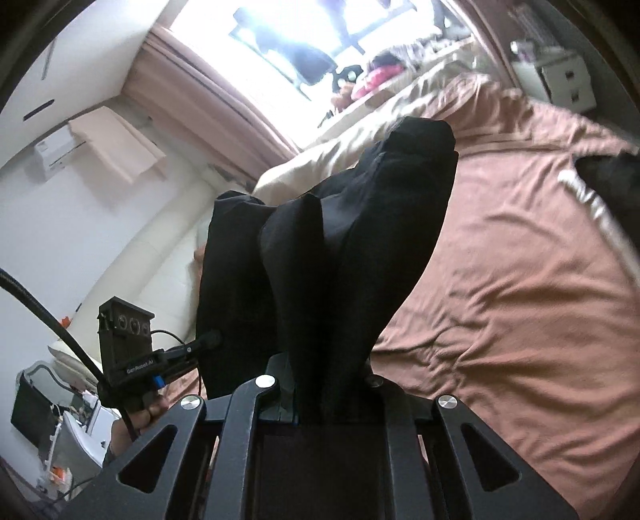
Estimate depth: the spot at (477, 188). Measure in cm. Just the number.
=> 35.8
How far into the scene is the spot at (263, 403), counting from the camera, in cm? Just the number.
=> 7.3
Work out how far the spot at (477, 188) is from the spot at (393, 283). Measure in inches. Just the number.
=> 16.1
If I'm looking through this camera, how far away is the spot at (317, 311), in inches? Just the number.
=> 3.3
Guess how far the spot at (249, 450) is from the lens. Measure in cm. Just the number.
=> 5.0
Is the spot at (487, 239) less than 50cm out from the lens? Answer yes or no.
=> yes
